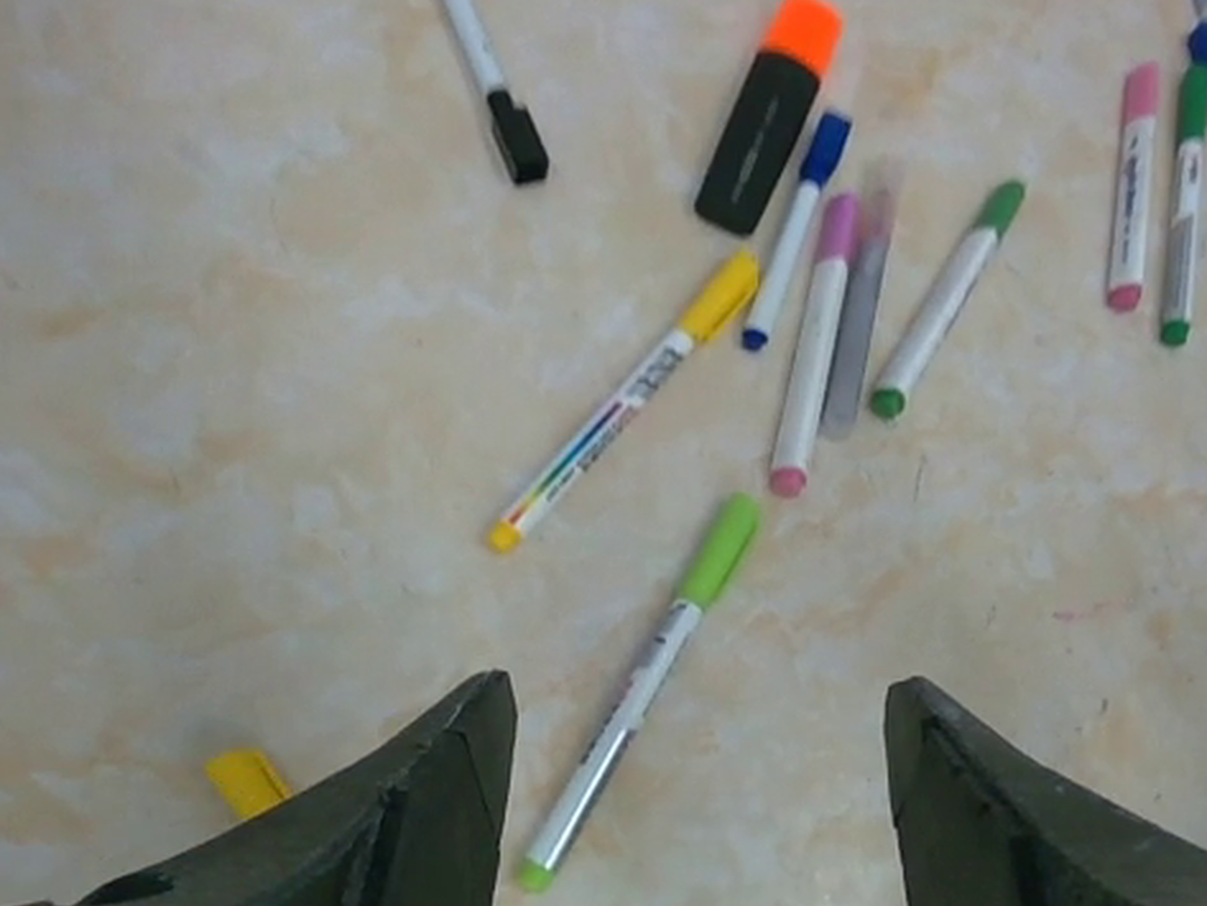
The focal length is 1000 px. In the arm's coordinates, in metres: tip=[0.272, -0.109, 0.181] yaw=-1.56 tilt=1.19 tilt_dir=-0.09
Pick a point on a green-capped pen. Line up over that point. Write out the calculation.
Green-capped pen: at (634, 703)
Going straight down, the gripper lands at: (583, 798)
Gap right in the picture: about 0.014 m
Gap up in the picture: about 0.030 m
Picture right, in the arm's axes = (cos(yaw), sin(yaw)) = (cos(-1.56), sin(-1.56)) = (0.011, -1.000)
Picture up, in the arm's axes = (-sin(yaw), cos(yaw)) = (1.000, 0.011)
Move = gap right * picture right + gap up * picture up = 0.014 * (0.011, -1.000) + 0.030 * (1.000, 0.011) = (0.030, -0.014) m
Goal = tip + move = (0.272, -0.109) + (0.030, -0.014) = (0.302, -0.123) m
Distance to move = sqrt(0.030^2 + (-0.014)^2) = 0.033 m
Lined up before moving (within 0.02 m)? 0.033 >= 0.02, so no
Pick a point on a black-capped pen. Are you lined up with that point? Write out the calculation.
Black-capped pen: at (488, 77)
Going straight down, the gripper lands at: (583, 798)
Gap right in the picture: about -0.044 m
Gap up in the picture: about 0.245 m
Picture right, in the arm's axes = (cos(yaw), sin(yaw)) = (cos(-1.56), sin(-1.56)) = (0.011, -1.000)
Picture up, in the arm's axes = (-sin(yaw), cos(yaw)) = (1.000, 0.011)
Move = gap right * picture right + gap up * picture up = -0.044 * (0.011, -1.000) + 0.245 * (1.000, 0.011) = (0.245, 0.047) m
Goal = tip + move = (0.272, -0.109) + (0.245, 0.047) = (0.517, -0.062) m
Distance to move = sqrt(0.245^2 + 0.047^2) = 0.249 m
Lined up (within 0.02 m)? 0.249 >= 0.02, so no
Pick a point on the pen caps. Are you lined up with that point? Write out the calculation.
Pen caps: at (718, 552)
Going straight down, the gripper lands at: (583, 798)
Gap right in the picture: about 0.041 m
Gap up in the picture: about 0.080 m
Picture right, in the arm's axes = (cos(yaw), sin(yaw)) = (cos(-1.56), sin(-1.56)) = (0.011, -1.000)
Picture up, in the arm's axes = (-sin(yaw), cos(yaw)) = (1.000, 0.011)
Move = gap right * picture right + gap up * picture up = 0.041 * (0.011, -1.000) + 0.080 * (1.000, 0.011) = (0.080, -0.040) m
Goal = tip + move = (0.272, -0.109) + (0.080, -0.040) = (0.352, -0.149) m
Distance to move = sqrt(0.080^2 + (-0.040)^2) = 0.089 m
Lined up (within 0.02 m)? 0.089 >= 0.02, so no
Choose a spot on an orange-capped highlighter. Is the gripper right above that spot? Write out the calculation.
Orange-capped highlighter: at (761, 146)
Going straight down, the gripper lands at: (583, 798)
Gap right in the picture: about 0.055 m
Gap up in the picture: about 0.233 m
Picture right, in the arm's axes = (cos(yaw), sin(yaw)) = (cos(-1.56), sin(-1.56)) = (0.011, -1.000)
Picture up, in the arm's axes = (-sin(yaw), cos(yaw)) = (1.000, 0.011)
Move = gap right * picture right + gap up * picture up = 0.055 * (0.011, -1.000) + 0.233 * (1.000, 0.011) = (0.234, -0.052) m
Goal = tip + move = (0.272, -0.109) + (0.234, -0.052) = (0.506, -0.161) m
Distance to move = sqrt(0.234^2 + (-0.052)^2) = 0.240 m
Lined up (within 0.02 m)? 0.240 >= 0.02, so no
